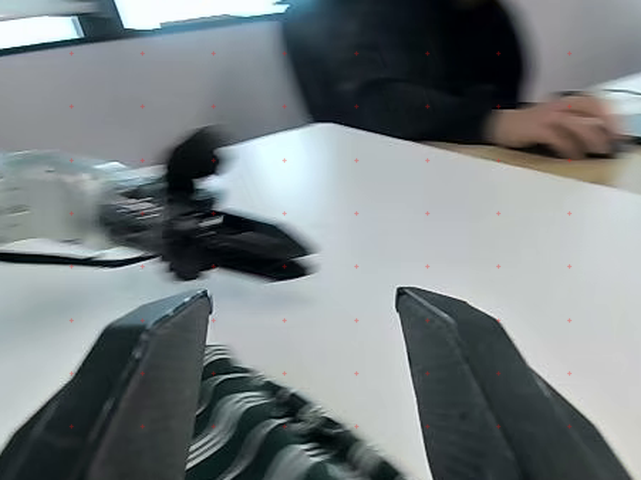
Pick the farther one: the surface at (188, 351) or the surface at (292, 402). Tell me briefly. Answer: It's the surface at (292, 402).
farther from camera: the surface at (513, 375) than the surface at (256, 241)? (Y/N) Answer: N
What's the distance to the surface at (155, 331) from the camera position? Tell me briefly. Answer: Looks like 7.1 centimeters.
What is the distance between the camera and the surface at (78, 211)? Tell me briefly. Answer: 31.7 centimeters, roughly.
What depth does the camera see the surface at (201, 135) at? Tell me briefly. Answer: 34.0 centimeters or so.
